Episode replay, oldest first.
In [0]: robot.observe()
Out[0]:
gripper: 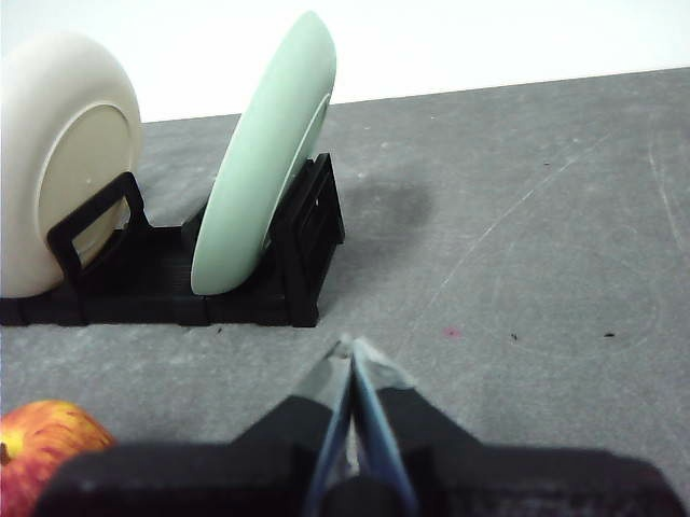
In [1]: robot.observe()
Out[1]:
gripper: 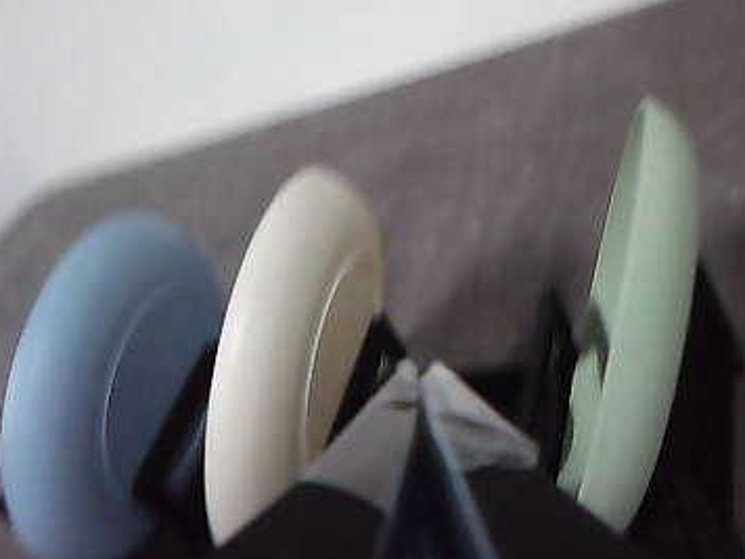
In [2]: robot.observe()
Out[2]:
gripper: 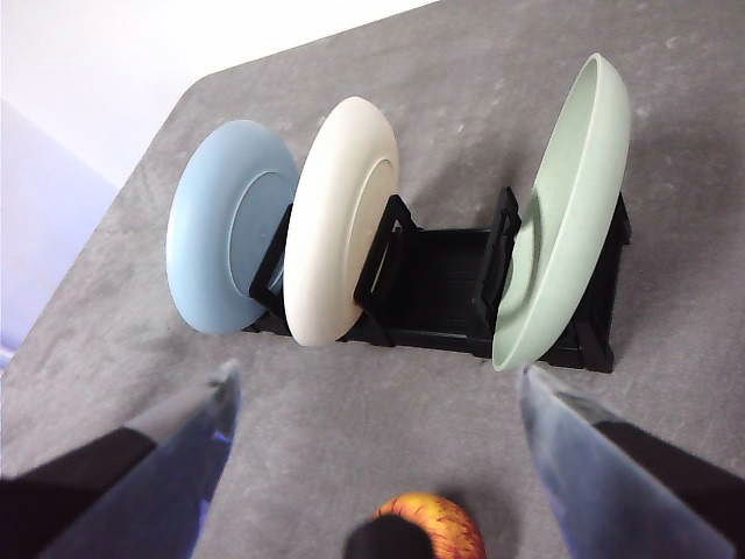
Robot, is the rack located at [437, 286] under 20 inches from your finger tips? yes
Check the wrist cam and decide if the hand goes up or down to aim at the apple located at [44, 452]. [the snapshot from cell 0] down
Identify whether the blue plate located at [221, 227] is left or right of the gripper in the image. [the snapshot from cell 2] left
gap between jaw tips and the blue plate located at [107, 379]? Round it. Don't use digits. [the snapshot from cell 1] fifteen inches
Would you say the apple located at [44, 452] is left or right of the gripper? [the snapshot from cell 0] left
